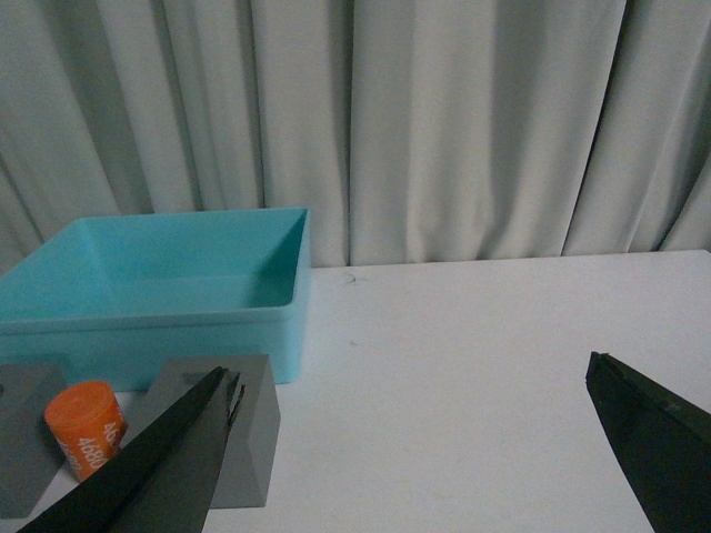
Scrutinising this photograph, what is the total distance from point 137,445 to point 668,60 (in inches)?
25.15

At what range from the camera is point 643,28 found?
0.481 metres

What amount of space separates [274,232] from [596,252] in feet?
1.565

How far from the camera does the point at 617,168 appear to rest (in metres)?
0.580

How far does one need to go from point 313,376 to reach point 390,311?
0.469ft

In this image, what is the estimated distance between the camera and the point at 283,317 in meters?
0.406

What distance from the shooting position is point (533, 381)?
452 mm

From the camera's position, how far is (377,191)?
584mm

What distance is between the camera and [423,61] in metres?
0.496

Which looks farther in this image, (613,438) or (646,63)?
(646,63)

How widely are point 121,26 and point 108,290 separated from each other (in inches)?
13.40

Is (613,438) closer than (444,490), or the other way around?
(613,438)

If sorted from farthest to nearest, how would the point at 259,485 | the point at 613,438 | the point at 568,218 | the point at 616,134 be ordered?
the point at 568,218 > the point at 616,134 > the point at 259,485 > the point at 613,438

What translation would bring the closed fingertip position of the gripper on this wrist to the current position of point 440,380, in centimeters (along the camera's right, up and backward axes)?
(7.9, -9.0, -35.8)

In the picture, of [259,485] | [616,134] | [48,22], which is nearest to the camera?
[259,485]

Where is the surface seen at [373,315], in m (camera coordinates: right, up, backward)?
(0.022, -0.055, -0.553)

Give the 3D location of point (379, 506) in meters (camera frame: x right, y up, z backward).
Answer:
(0.018, -0.184, -0.344)

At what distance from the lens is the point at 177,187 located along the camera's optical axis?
581 millimetres

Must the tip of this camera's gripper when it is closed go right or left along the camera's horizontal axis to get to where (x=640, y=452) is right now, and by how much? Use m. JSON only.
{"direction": "right", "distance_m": 0.047}

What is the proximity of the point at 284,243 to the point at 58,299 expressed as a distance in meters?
0.282

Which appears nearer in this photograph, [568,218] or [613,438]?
[613,438]

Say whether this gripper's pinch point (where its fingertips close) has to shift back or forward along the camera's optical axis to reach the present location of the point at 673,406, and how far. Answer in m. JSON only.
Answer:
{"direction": "back", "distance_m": 0.022}

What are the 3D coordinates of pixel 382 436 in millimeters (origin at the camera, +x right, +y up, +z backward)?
(24, -150, -400)

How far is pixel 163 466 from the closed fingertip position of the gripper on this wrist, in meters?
0.050

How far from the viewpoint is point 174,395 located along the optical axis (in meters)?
0.339

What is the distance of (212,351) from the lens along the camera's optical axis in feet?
1.398

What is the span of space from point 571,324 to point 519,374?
11.9 cm
